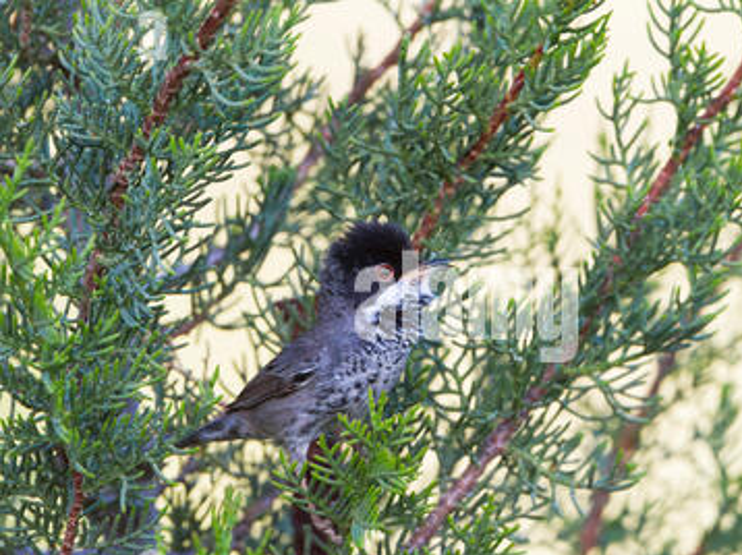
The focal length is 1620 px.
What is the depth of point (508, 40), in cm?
43.9
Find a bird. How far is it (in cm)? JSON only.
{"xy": [336, 344], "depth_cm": 53.1}
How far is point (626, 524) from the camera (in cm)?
59.5
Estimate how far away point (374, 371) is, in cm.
51.1
